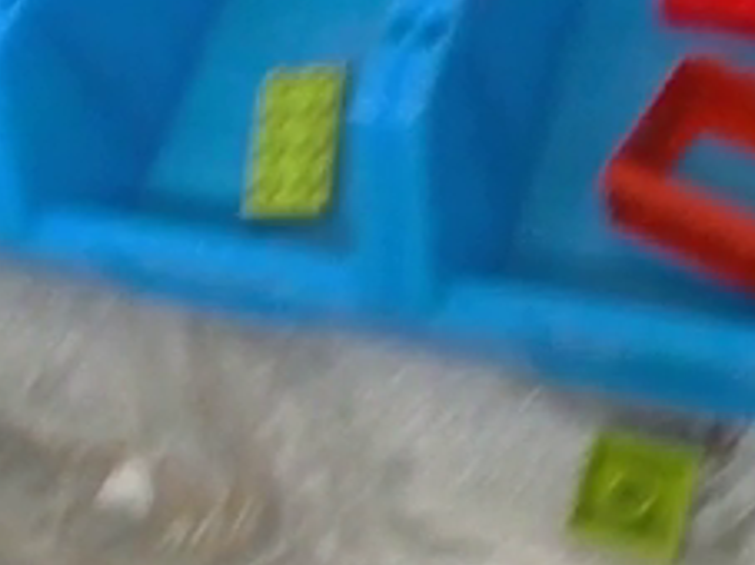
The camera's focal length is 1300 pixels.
Query: Does the green brick seen at (633,500) measure less than 6 centimetres from side to side?
Result: yes
Query: How much distance separates the camera from the red lego seen at (720,101)? Say it as you would aloud.
Result: forty-four centimetres
Query: distance from camera to the green brick seen at (633,500)? Say it as you would aloud.
Result: thirty-eight centimetres
